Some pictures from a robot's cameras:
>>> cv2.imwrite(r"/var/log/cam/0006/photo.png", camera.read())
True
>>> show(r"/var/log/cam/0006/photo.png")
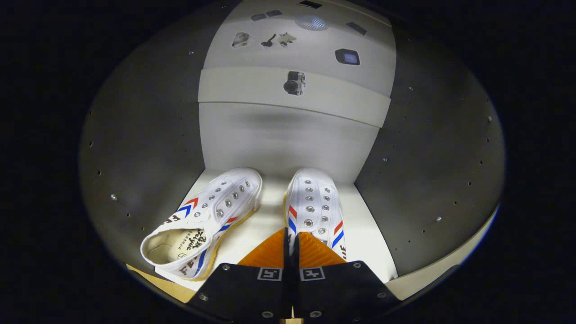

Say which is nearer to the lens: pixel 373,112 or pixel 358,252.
Pixel 358,252
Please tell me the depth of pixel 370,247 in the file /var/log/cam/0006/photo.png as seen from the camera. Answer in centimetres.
Approximately 17.8 centimeters
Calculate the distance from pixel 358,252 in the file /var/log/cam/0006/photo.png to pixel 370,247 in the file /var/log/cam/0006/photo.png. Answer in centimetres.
Approximately 2.5 centimeters
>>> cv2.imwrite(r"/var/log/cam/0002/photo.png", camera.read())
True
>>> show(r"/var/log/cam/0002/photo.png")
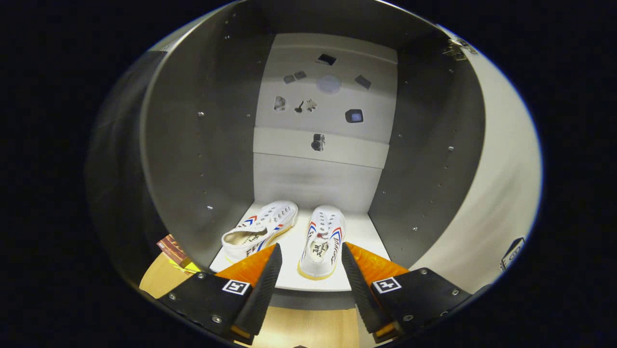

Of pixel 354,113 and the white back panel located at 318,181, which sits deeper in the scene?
The white back panel located at 318,181
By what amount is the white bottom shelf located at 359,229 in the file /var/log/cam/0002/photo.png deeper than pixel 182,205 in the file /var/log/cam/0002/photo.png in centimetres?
Approximately 21.8 centimeters
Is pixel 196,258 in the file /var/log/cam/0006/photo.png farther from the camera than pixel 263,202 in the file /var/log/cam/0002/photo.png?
No
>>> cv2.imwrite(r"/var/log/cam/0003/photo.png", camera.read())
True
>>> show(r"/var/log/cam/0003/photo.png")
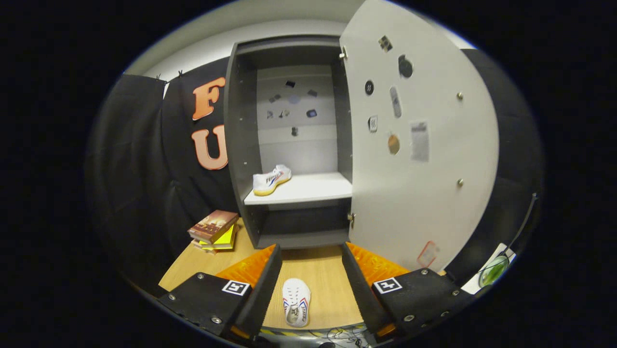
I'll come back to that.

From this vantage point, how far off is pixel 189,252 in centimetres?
Approximately 52.8 centimeters
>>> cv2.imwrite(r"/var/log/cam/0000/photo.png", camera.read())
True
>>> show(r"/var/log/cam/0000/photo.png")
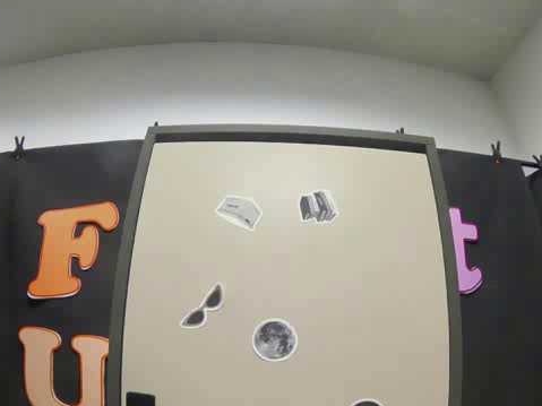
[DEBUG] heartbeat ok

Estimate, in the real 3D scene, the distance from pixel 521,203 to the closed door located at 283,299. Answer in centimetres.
Approximately 117.1 centimeters
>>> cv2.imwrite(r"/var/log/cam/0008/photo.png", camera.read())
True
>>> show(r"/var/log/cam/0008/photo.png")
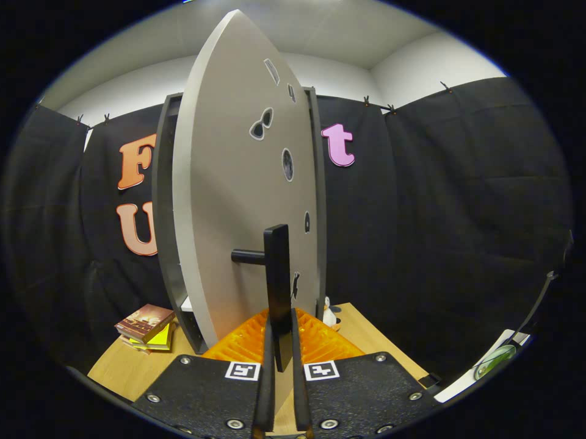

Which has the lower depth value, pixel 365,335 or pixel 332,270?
Pixel 365,335
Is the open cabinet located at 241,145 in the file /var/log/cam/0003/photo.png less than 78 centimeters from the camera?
Yes
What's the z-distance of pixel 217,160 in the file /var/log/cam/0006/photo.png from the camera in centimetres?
Approximately 26.5 centimeters
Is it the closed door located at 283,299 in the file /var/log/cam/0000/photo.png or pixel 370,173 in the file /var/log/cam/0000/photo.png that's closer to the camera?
The closed door located at 283,299 in the file /var/log/cam/0000/photo.png
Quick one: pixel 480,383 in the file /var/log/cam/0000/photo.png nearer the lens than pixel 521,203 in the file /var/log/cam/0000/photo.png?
Yes
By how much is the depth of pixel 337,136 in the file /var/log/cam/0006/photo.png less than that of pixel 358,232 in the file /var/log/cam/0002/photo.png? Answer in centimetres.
10.9 centimeters
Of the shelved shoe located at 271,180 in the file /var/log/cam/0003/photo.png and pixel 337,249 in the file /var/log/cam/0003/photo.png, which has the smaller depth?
The shelved shoe located at 271,180 in the file /var/log/cam/0003/photo.png
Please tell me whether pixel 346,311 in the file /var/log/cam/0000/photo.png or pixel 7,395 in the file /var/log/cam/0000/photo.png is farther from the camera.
Pixel 7,395 in the file /var/log/cam/0000/photo.png
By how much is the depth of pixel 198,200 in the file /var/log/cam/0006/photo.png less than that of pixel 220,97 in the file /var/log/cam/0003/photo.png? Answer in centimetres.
58.9 centimeters
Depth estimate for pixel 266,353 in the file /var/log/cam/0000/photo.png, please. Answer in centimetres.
Approximately 33.6 centimeters
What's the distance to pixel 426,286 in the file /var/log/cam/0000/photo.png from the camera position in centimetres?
Approximately 37.5 centimeters
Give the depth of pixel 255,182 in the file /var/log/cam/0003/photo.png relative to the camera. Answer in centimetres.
Approximately 45.0 centimeters
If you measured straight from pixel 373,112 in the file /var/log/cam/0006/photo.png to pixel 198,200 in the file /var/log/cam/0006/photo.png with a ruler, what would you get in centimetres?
Approximately 31.4 centimeters
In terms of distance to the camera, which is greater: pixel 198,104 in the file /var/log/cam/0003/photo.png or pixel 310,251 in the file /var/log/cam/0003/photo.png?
Pixel 198,104 in the file /var/log/cam/0003/photo.png
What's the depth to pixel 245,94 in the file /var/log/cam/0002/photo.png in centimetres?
Approximately 25.1 centimeters
